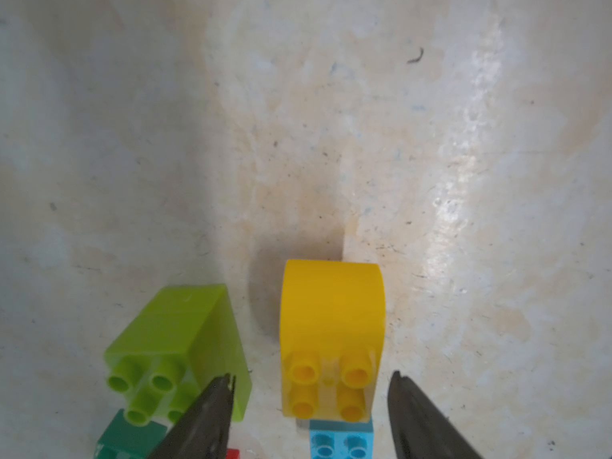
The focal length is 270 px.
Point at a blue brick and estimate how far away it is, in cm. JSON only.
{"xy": [340, 442], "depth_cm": 13.2}
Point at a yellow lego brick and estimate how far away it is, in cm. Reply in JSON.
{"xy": [330, 336], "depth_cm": 8.0}
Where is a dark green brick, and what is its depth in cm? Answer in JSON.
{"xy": [127, 438], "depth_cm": 15.5}
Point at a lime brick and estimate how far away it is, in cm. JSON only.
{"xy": [176, 344], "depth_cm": 9.2}
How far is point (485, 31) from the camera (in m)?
0.078
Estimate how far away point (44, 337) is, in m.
0.141
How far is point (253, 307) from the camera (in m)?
0.124
